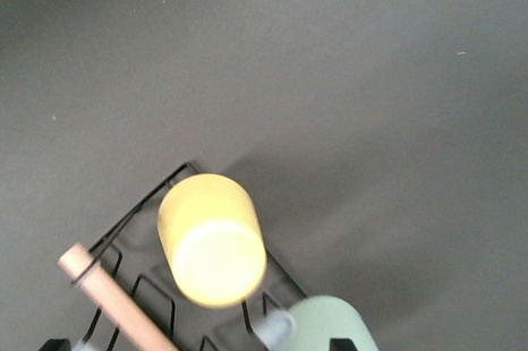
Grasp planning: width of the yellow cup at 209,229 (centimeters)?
Around 5.8cm across.

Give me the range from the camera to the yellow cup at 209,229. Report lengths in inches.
It's about 10.1in away.

